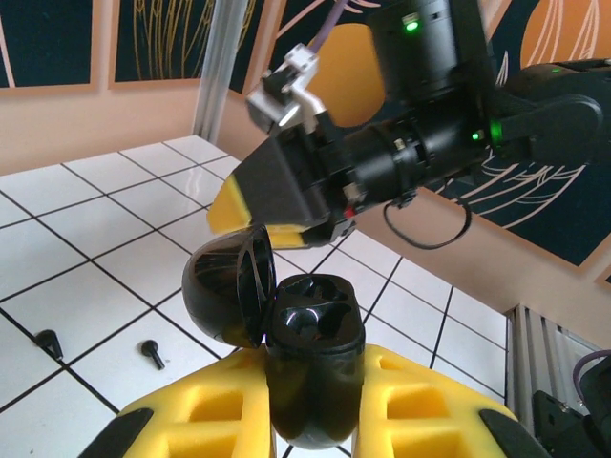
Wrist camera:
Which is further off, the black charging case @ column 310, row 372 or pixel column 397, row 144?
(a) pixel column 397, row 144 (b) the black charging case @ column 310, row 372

(a)

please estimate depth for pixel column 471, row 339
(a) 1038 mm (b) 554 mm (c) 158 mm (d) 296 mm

(b)

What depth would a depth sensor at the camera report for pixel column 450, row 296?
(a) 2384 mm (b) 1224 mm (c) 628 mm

(c)

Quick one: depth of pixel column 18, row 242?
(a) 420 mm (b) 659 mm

(a)

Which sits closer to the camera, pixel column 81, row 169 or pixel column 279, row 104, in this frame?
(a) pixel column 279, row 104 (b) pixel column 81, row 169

(a)

